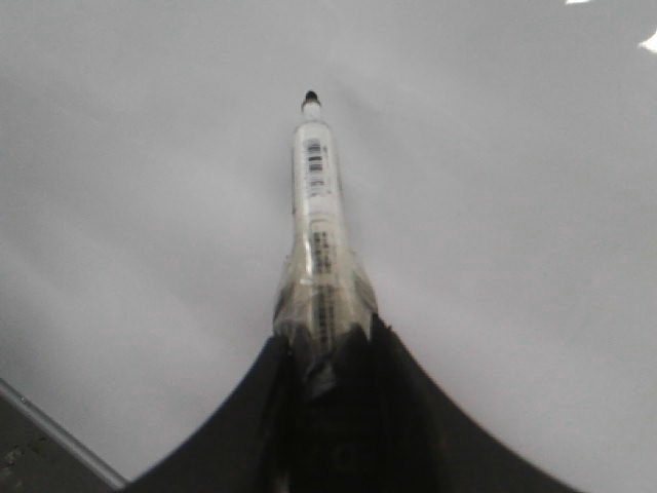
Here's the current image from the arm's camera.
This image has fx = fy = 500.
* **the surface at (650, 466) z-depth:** 8 inches
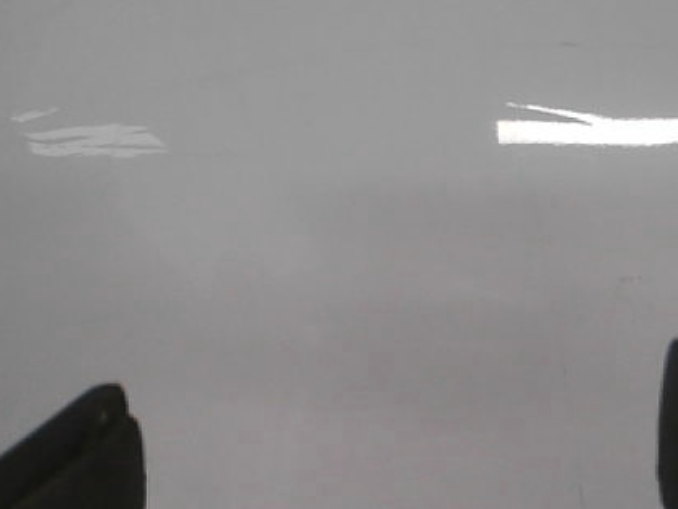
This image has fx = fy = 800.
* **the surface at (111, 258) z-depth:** 16 inches
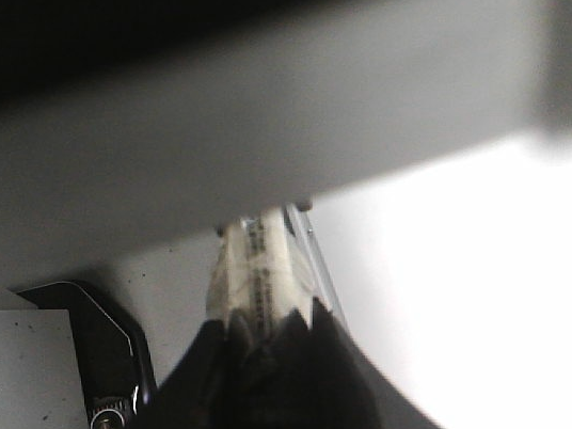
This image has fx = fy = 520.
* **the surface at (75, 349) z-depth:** 32 inches
